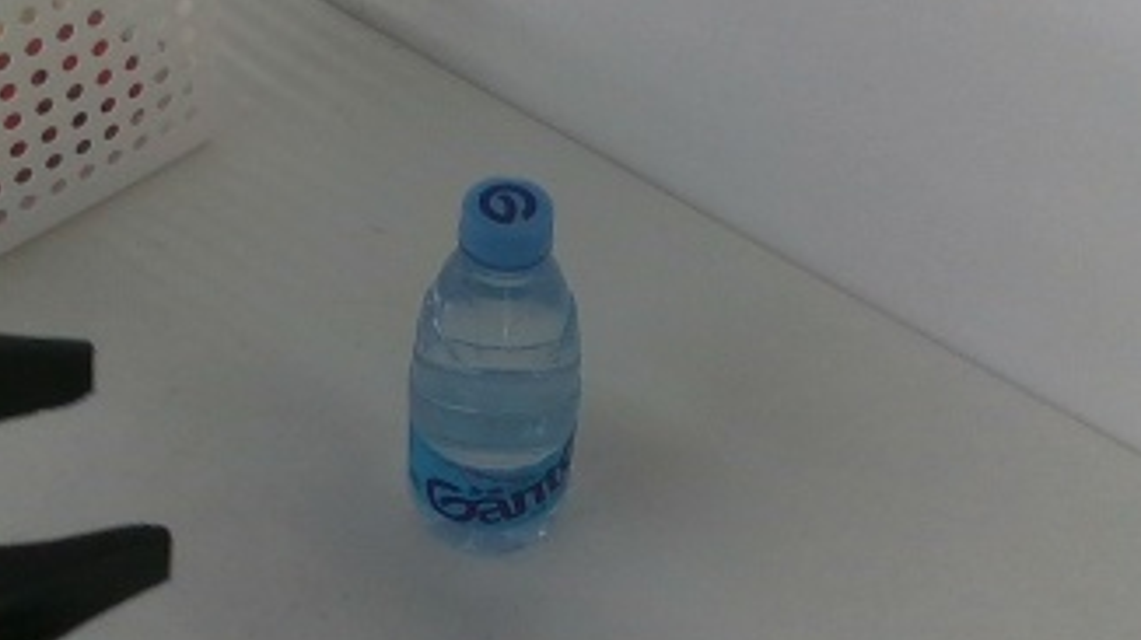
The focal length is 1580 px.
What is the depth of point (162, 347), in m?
0.686
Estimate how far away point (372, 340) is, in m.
0.699
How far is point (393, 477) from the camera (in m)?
0.649
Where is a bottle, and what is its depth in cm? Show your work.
Position in the image: (495, 333)
Edges: (411, 365), (579, 365)
Span in pixels = 579 − 411 = 168 px
True span ≈ 6.0 cm
Distance from the camera = focal length × true span ÷ span in pixels = 1580 × 6.0 ÷ 168 = 56.4 cm
